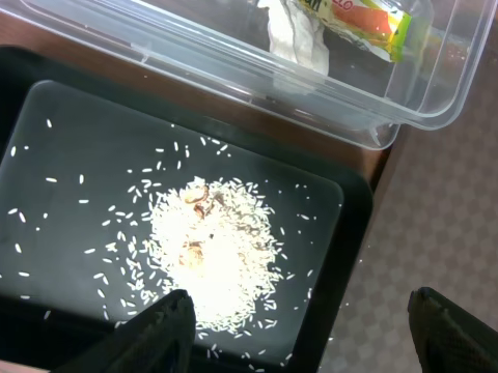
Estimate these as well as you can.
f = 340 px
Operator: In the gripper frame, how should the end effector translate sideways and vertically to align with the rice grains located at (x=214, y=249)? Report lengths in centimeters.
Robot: 6.5 centimeters to the left / 8.4 centimeters down
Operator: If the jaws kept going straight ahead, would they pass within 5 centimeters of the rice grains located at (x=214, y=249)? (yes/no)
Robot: no
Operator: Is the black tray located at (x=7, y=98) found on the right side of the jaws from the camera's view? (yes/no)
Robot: no
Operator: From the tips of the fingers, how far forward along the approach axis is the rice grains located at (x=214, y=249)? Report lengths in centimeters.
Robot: roughly 14.0 centimeters
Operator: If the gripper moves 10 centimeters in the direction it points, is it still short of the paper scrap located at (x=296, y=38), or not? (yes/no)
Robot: yes
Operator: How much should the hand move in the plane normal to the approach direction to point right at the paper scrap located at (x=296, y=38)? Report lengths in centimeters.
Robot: 0.2 centimeters to the left / 6.2 centimeters up
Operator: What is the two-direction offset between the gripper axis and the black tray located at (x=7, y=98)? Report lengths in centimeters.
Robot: 20.0 centimeters to the left / 2.6 centimeters up
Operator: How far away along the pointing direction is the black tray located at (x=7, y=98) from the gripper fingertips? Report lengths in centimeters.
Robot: roughly 16.2 centimeters
